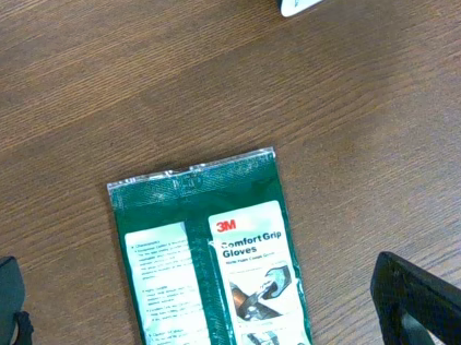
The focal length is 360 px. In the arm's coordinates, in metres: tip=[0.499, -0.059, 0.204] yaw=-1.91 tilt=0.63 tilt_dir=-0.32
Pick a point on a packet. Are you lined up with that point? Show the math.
Packet: pixel (210, 253)
Where the gripper would land if it went straight down: (203, 232)
Offset right in the picture ~ 0.006 m
Offset up in the picture ~ -0.017 m
Picture right, in the arm's axes = (cos(yaw), sin(yaw)) = (cos(-1.91), sin(-1.91)) = (-0.333, -0.943)
Picture up, in the arm's axes = (-sin(yaw), cos(yaw)) = (0.943, -0.333)
Move = offset right * picture right + offset up * picture up = 0.006 * (-0.333, -0.943) + (-0.017) * (0.943, -0.333) = (-0.018, 0.000) m
New position = tip + move = (0.499, -0.059) + (-0.018, 0.000) = (0.481, -0.059) m
Length of the move = sqrt((-0.018)**2 + 0.000**2) = 0.018 m
Lined up (within 0.02 m)? 0.018 < 0.02, so yes
